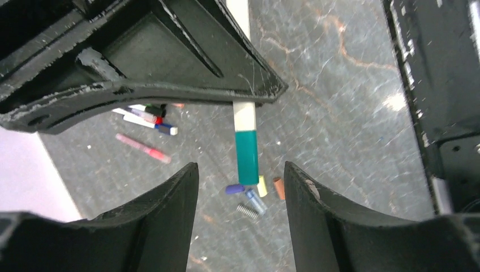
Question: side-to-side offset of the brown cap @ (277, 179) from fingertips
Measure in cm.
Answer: 5.3 cm right to line up with the brown cap @ (277, 179).

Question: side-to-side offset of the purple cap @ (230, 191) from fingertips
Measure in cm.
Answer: 1.8 cm left to line up with the purple cap @ (230, 191).

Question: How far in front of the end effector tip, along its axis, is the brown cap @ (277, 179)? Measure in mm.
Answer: It's 100 mm.

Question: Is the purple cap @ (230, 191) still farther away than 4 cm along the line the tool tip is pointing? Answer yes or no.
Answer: Yes.

